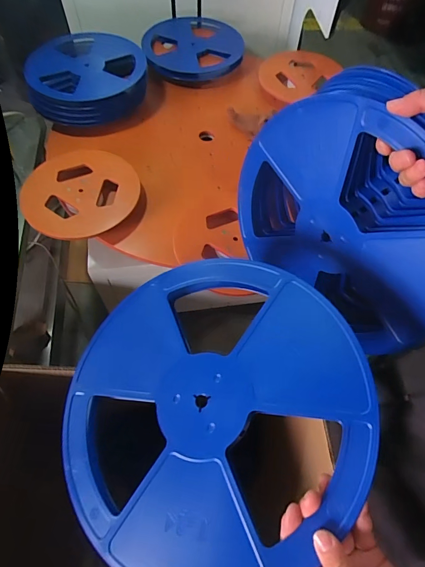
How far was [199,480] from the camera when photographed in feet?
1.098

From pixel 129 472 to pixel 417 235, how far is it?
0.495 m

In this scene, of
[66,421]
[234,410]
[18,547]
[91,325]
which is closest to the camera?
[234,410]

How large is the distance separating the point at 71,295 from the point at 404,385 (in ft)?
3.654

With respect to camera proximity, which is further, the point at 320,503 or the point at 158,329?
the point at 158,329

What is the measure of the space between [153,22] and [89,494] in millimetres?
1328

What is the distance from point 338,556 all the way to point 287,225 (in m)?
0.426

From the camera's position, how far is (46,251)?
124.2 centimetres

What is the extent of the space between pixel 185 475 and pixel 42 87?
942 mm

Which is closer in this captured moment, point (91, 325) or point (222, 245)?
point (222, 245)

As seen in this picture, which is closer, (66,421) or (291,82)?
(66,421)

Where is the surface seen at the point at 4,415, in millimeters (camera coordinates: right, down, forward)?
(-419, 265, 732)

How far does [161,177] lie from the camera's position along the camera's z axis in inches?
35.68

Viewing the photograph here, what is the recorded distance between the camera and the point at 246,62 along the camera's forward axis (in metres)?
1.051

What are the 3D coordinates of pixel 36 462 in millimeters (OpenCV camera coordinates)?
(-365, 372, 754)

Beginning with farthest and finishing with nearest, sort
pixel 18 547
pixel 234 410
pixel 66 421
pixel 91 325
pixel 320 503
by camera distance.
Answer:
pixel 91 325 > pixel 18 547 > pixel 66 421 > pixel 234 410 > pixel 320 503

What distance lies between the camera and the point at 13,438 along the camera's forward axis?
0.737 metres

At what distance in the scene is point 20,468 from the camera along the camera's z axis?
2.399 feet

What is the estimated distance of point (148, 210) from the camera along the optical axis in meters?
0.842

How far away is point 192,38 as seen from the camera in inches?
42.53

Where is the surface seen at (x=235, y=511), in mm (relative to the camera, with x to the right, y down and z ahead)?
(20, 202, 322)

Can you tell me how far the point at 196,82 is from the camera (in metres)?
1.030

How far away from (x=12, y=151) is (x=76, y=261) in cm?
39.4
